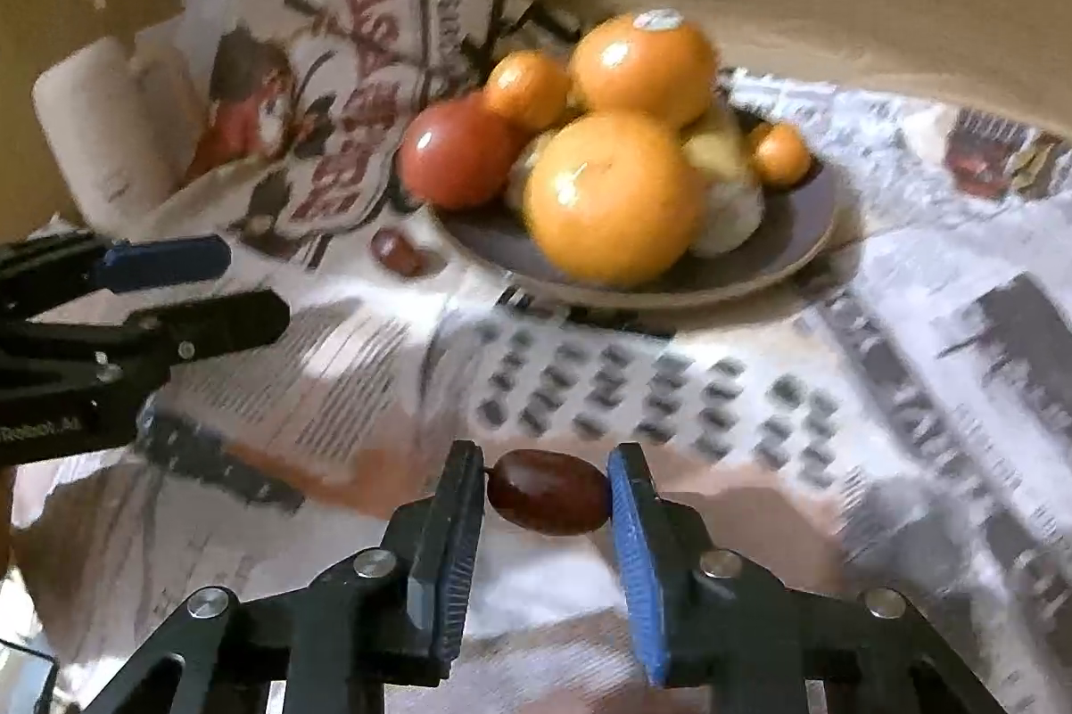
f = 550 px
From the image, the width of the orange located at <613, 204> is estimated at 0.059m.
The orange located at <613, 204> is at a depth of 0.172m.
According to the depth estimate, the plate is 0.213m from the camera.
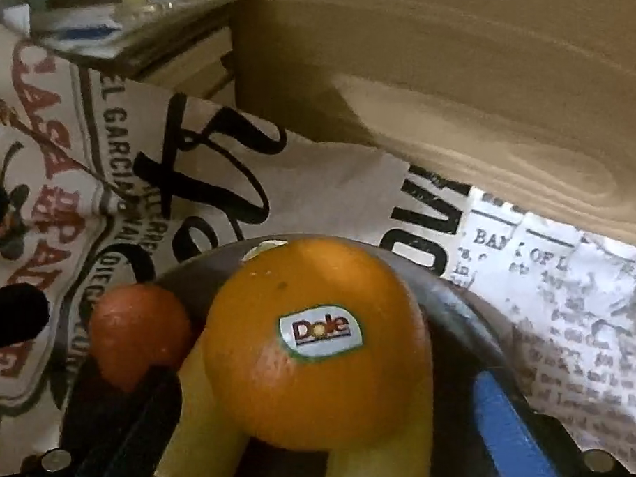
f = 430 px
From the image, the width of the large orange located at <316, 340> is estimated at 0.062m.
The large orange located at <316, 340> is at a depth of 0.102m.
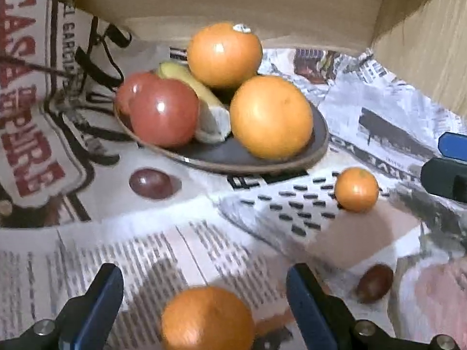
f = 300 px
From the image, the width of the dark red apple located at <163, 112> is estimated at 0.045m.
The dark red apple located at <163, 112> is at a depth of 0.179m.
